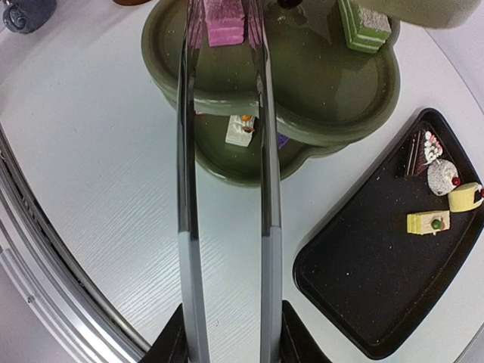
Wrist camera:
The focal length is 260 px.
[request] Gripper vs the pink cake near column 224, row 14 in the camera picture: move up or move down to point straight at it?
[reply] up
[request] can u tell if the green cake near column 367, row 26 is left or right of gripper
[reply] right
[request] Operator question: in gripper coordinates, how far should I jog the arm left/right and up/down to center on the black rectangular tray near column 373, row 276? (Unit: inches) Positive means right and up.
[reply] 7.7, -6.7
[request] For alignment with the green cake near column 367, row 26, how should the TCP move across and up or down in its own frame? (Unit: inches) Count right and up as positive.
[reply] 4.0, 4.9
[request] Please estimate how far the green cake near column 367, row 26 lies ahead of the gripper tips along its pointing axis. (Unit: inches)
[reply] 5.1
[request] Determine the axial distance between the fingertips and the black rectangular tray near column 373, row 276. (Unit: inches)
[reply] 6.3
